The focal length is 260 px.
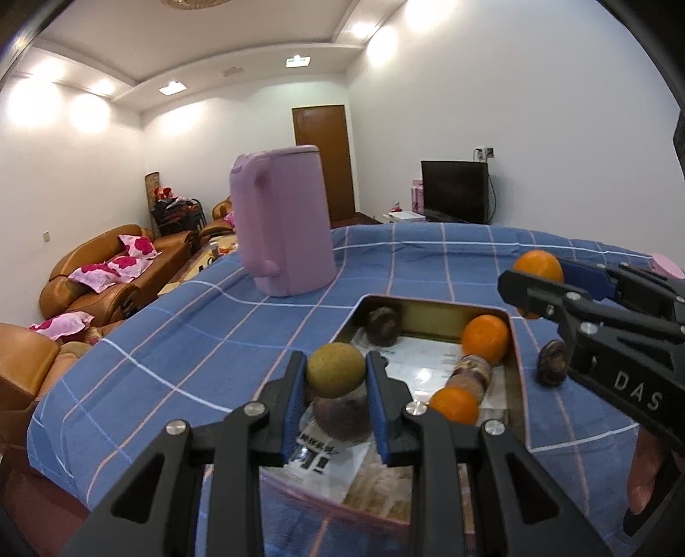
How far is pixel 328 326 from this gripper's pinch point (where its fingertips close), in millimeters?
168

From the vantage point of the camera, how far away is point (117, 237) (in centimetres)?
215.2

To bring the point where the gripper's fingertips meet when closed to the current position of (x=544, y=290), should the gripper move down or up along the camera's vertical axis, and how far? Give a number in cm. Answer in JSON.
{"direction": "up", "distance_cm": 3.6}

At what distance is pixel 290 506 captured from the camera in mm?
121

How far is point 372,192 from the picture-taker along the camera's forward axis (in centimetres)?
366.4

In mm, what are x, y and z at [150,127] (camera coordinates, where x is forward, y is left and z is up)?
(2910, 3108, 2779)

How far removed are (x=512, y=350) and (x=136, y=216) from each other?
4344 mm

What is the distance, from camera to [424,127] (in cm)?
197.0

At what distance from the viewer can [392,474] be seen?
0.137 meters

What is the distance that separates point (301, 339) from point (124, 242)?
303.0cm

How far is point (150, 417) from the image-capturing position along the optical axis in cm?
17.6

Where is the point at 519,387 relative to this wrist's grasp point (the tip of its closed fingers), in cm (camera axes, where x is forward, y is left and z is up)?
(0.7, -12.6, -2.9)

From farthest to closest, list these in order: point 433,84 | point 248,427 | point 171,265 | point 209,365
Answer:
point 171,265 > point 433,84 > point 209,365 > point 248,427

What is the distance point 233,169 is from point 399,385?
28.6 cm

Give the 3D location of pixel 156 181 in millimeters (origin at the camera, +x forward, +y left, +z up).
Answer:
(3285, 2951, 1831)

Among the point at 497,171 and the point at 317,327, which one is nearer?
the point at 317,327

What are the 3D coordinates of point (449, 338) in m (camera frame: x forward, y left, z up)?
(0.250, -0.118, -0.047)

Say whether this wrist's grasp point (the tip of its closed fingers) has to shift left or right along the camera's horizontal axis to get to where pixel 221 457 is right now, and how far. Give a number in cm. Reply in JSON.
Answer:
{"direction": "left", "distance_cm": 3.0}

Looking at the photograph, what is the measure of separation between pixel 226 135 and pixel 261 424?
450.4cm

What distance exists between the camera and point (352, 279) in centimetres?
41.1

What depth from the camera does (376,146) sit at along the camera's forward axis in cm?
311.7

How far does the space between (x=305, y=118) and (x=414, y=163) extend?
2.344 metres

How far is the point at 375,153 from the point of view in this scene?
3.197 meters

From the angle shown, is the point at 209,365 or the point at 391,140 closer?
the point at 209,365

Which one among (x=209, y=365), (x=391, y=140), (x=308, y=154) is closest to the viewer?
(x=209, y=365)

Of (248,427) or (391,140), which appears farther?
(391,140)

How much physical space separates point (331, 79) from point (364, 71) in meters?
0.974
